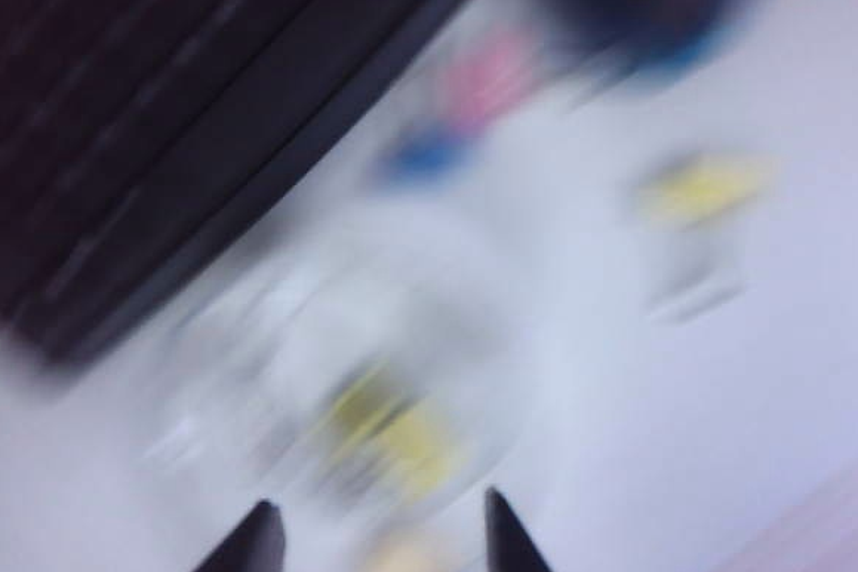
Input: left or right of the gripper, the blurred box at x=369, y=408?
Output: left
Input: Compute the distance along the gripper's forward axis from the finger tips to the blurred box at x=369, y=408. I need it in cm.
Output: 10.7
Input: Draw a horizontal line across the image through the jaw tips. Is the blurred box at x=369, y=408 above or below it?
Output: above
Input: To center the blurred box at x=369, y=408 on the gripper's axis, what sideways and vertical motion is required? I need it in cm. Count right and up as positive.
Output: [-1.9, -7.8]
